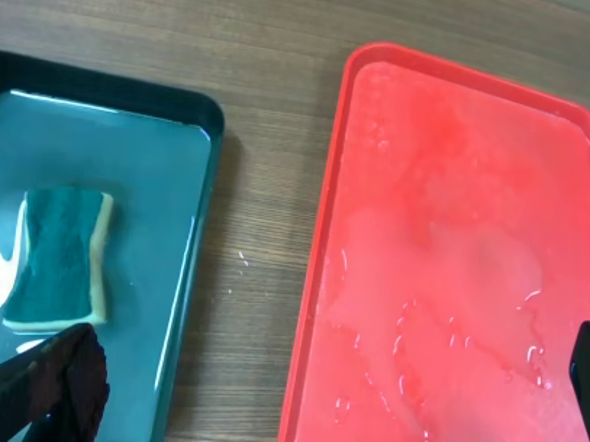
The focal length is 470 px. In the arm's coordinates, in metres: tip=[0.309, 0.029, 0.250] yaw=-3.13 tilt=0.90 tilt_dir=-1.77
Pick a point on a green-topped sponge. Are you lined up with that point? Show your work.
Green-topped sponge: at (55, 302)
Spot straight below the gripper: (240, 376)
Offset right in the picture ≈ -0.118 m
Offset up in the picture ≈ 0.040 m
Picture right, in the arm's axes = (cos(yaw), sin(yaw)) = (cos(-3.13), sin(-3.13)) = (-1.000, -0.012)
Picture up, in the arm's axes = (-sin(yaw), cos(yaw)) = (0.012, -1.000)
Move = offset right · picture right + offset up · picture up = -0.118 · (-1.000, -0.012) + 0.040 · (0.012, -1.000) = (0.118, -0.039) m
New position = tip + move = (0.309, 0.029) + (0.118, -0.039) = (0.427, -0.010) m
Length of the move = √(0.118² + (-0.039)²) = 0.124 m
Lined up (within 0.02 m)? 0.124 ≥ 0.02, so no
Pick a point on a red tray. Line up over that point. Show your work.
Red tray: at (468, 263)
Spot straight below the gripper: (240, 376)
Offset right in the picture ≈ 0.188 m
Offset up in the picture ≈ 0.094 m
Picture right, in the arm's axes = (cos(yaw), sin(yaw)) = (cos(-3.13), sin(-3.13)) = (-1.000, -0.012)
Picture up, in the arm's axes = (-sin(yaw), cos(yaw)) = (0.012, -1.000)
Move = offset right · picture right + offset up · picture up = 0.188 · (-1.000, -0.012) + 0.094 · (0.012, -1.000) = (-0.187, -0.096) m
New position = tip + move = (0.309, 0.029) + (-0.187, -0.096) = (0.122, -0.067) m
Length of the move = √((-0.187)² + (-0.096)²) = 0.210 m
Lined up before the move (within 0.02 m)? 0.210 ≥ 0.02, so no
